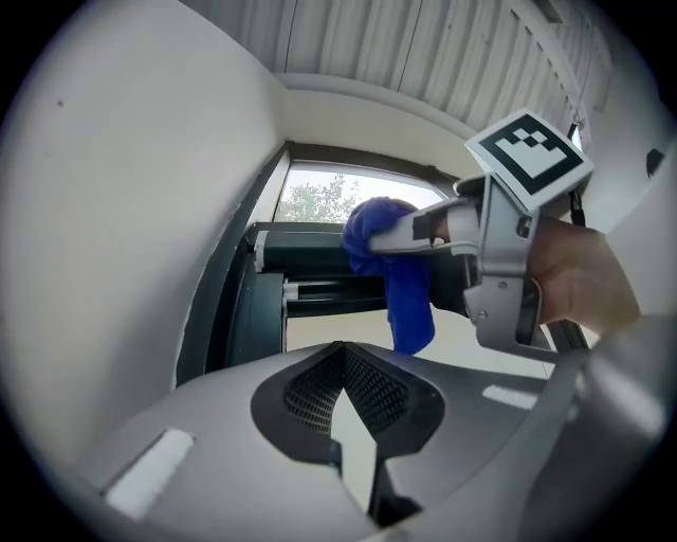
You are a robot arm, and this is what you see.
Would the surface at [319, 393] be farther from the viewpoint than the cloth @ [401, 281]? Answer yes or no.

no

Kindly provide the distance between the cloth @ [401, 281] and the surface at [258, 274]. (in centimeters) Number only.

14.7

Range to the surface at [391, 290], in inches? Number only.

5.7

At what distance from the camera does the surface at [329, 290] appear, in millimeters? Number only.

184

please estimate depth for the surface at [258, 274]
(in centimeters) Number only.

16.3

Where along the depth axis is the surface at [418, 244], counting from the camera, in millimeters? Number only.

109

